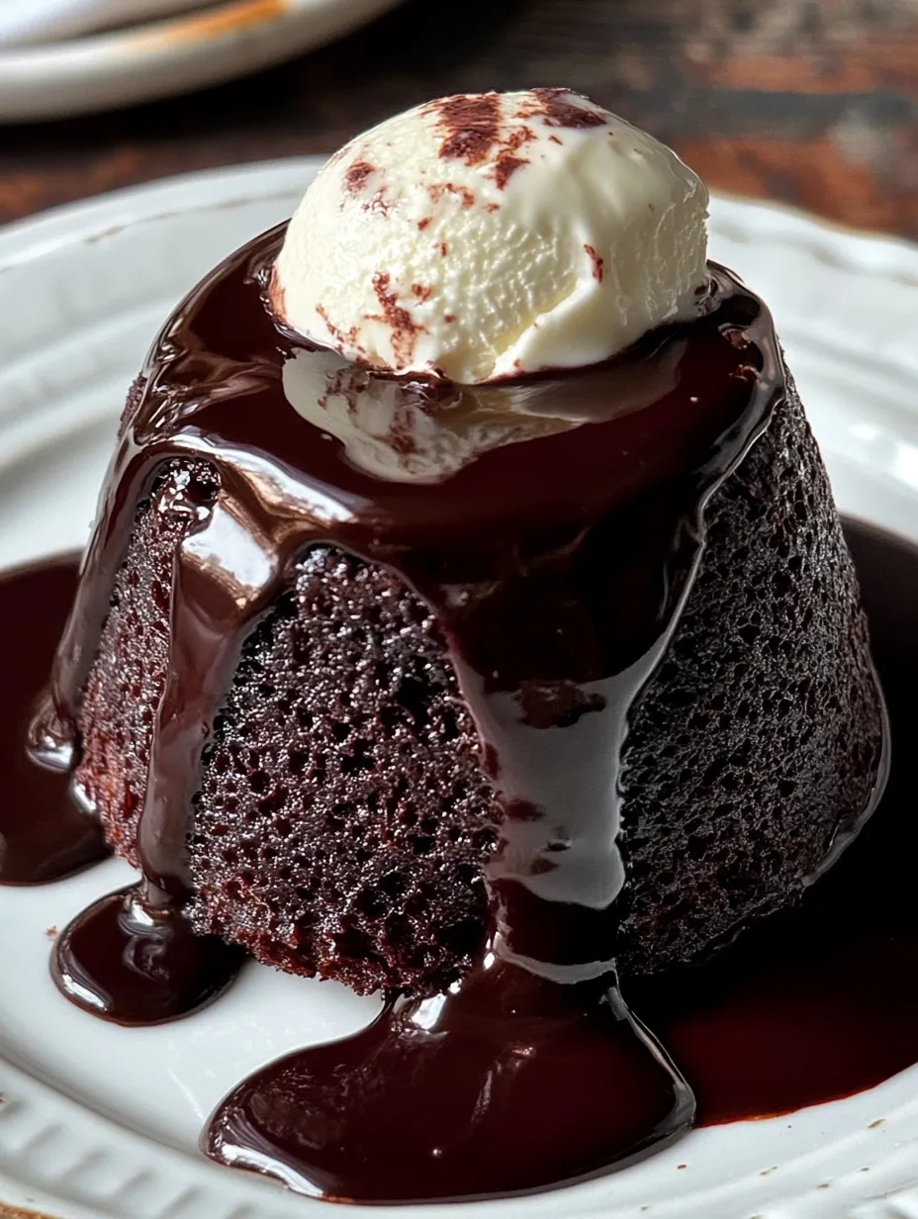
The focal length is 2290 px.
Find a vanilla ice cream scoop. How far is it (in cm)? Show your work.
Pixel: (494, 239)
Endpoints: (274, 268), (706, 214)
Span in pixels = √((706 − 274)² + (268 − 214)²) = 435 px
Real span ≈ 4.3 cm
Distance = focal length × real span / span in pixels = 2290 × 4.3 / 435 = 22.6 cm
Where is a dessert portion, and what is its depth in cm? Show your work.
Pixel: (462, 645)
Endpoints: (403, 1199), (522, 99)
Span in pixels = √((522 − 403)² + (1199 − 99)²) = 1106 px
Real span ≈ 11.0 cm
Distance = focal length × real span / span in pixels = 2290 × 11.0 / 1106 = 22.8 cm
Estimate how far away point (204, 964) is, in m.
0.245
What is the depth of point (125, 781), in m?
0.252
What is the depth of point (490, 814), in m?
0.228
